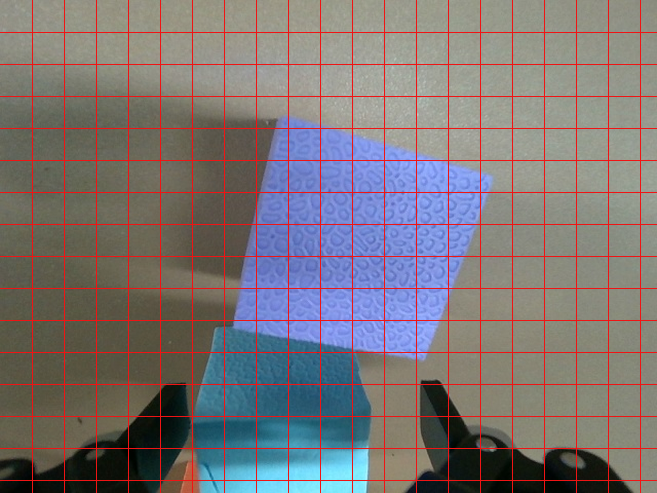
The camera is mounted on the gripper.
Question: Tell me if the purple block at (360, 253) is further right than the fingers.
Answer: Yes.

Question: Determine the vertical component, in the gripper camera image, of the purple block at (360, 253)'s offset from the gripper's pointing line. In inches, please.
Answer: 2.6 inches up.

